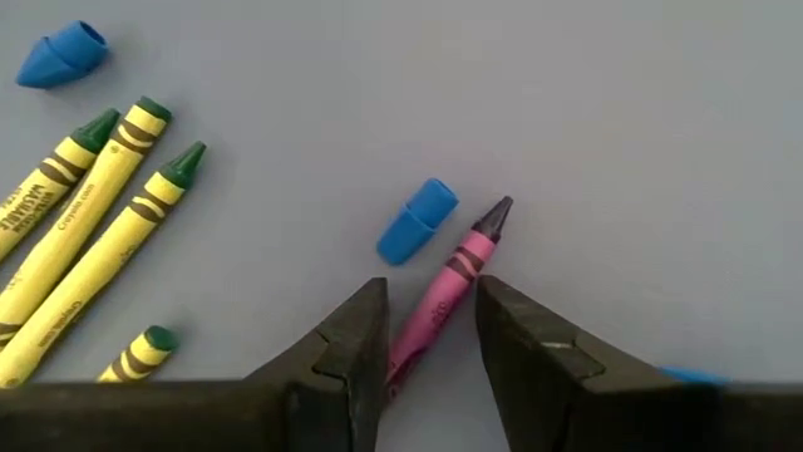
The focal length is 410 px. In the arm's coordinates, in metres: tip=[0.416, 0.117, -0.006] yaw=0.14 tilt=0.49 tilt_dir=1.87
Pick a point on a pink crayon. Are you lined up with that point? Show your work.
Pink crayon: pixel (469, 258)
Spot straight below the gripper: (440, 293)
Error right in the image ≈ 0.007 m
Error up in the image ≈ 0.010 m
Image right, in the arm's axes = (cos(yaw), sin(yaw)) = (cos(0.14), sin(0.14)) = (0.990, 0.140)
Image up, in the arm's axes = (-sin(yaw), cos(yaw)) = (-0.140, 0.990)
Move = error right × image right + error up × image up = 0.007 × (0.990, 0.140) + 0.010 × (-0.140, 0.990) = (0.006, 0.011) m
Goal = tip + move = (0.416, 0.117) + (0.006, 0.011) = (0.422, 0.128) m
Length of the move = √(0.006² + 0.011²) = 0.013 m
Lined up (within 0.02 m)? 0.013 < 0.02, so yes
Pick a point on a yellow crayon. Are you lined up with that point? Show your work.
Yellow crayon: pixel (141, 217)
Spot straight below the gripper: (440, 293)
Error right in the image ≈ -0.079 m
Error up in the image ≈ 0.020 m
Image right, in the arm's axes = (cos(yaw), sin(yaw)) = (cos(0.14), sin(0.14)) = (0.990, 0.140)
Image up, in the arm's axes = (-sin(yaw), cos(yaw)) = (-0.140, 0.990)
Move = error right × image right + error up × image up = -0.079 × (0.990, 0.140) + 0.020 × (-0.140, 0.990) = (-0.081, 0.009) m
Goal = tip + move = (0.416, 0.117) + (-0.081, 0.009) = (0.335, 0.126) m
Length of the move = √((-0.081)² + 0.009²) = 0.081 m
Lined up (within 0.02 m)? 0.081 ≥ 0.02, so no
